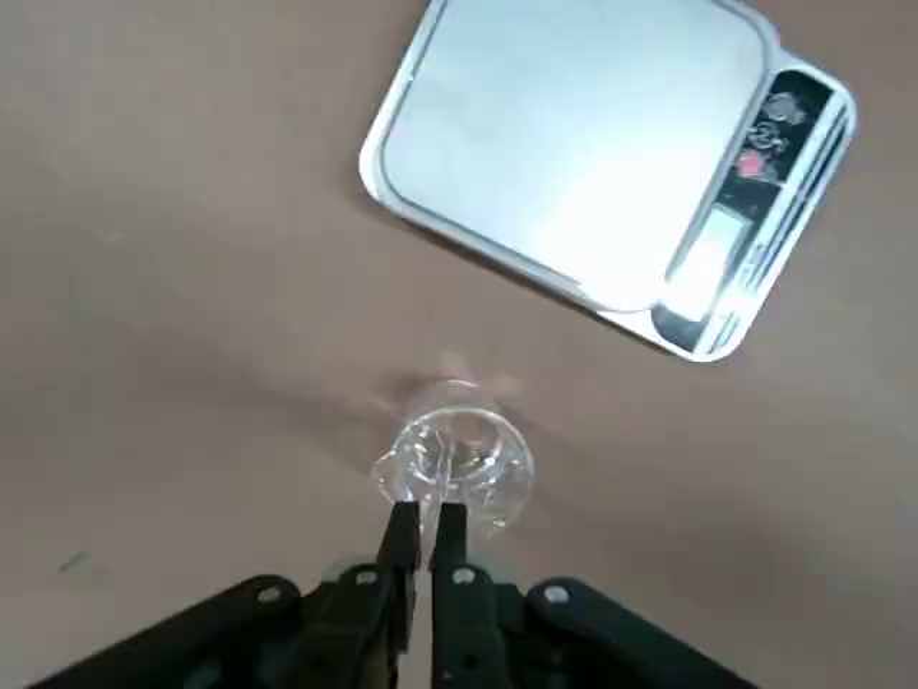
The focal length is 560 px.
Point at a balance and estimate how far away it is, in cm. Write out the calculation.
Pixel: (574, 160)
Endpoints: (416, 33), (804, 228)
Size in pixels = √((804 − 416)² + (228 − 33)²) = 434 px
Physical size ≈ 20.2 cm
Distance = focal length × physical size / size in pixels = 560 × 20.2 / 434 = 26.1 cm
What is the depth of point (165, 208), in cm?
27.1
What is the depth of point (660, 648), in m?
0.088
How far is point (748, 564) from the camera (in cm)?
31.3
